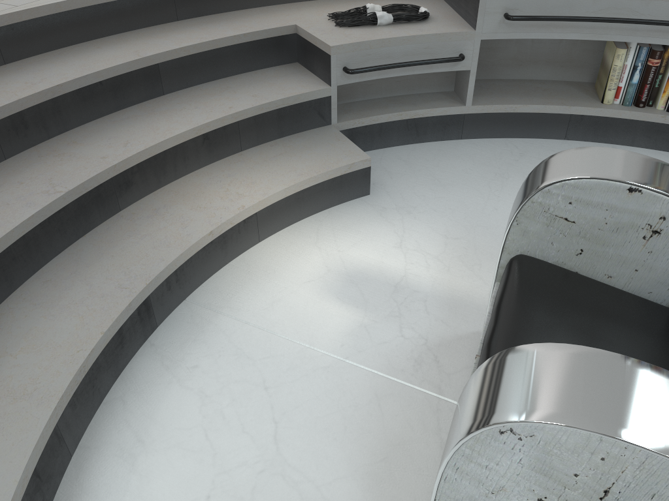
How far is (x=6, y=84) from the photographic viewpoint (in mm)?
2035

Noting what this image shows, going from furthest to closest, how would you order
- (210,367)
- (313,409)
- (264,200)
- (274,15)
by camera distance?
1. (274,15)
2. (264,200)
3. (210,367)
4. (313,409)

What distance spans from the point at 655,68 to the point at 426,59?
3.34 feet

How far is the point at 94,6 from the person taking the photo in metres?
2.38

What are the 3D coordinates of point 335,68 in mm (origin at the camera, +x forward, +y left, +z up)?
(2418, -4, 687)

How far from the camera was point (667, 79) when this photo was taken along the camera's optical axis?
2586 mm

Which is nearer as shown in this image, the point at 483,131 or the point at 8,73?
the point at 8,73

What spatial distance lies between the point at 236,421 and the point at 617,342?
0.94m

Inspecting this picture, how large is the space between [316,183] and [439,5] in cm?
126

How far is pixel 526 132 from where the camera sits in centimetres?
280

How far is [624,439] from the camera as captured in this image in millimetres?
709

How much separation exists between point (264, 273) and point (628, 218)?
1166 millimetres

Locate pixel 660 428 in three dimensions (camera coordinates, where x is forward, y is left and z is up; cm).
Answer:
(73, -41, -25)

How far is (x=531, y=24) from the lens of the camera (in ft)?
8.21

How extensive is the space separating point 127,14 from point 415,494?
7.26ft

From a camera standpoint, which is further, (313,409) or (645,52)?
(645,52)

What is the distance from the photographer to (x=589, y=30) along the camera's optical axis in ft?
8.19

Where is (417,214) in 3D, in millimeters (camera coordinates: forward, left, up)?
(2288, -326, 75)

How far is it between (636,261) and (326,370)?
2.77 ft

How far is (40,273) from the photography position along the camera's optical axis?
5.69ft

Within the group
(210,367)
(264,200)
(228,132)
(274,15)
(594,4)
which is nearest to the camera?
(210,367)

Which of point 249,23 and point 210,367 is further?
point 249,23

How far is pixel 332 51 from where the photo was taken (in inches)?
93.2
